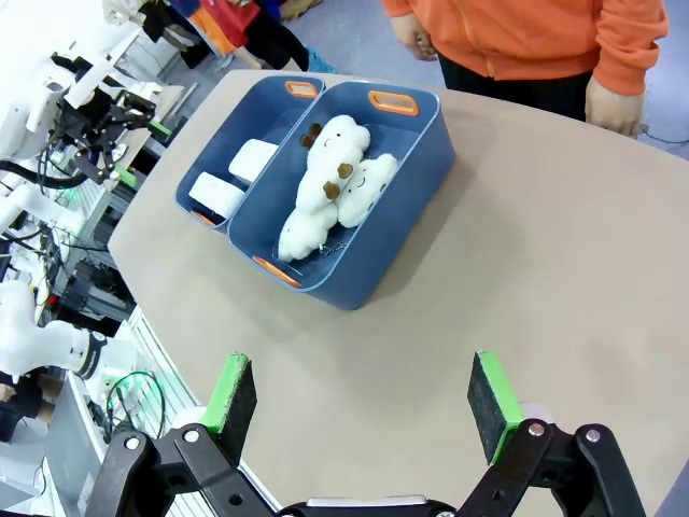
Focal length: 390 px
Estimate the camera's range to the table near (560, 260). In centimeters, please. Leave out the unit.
36.5
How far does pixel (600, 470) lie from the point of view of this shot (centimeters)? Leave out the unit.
7.3
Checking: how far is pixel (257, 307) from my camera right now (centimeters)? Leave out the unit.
54.9
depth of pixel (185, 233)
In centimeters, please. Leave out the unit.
73.1
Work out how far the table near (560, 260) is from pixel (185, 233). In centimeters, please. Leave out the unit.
65.5
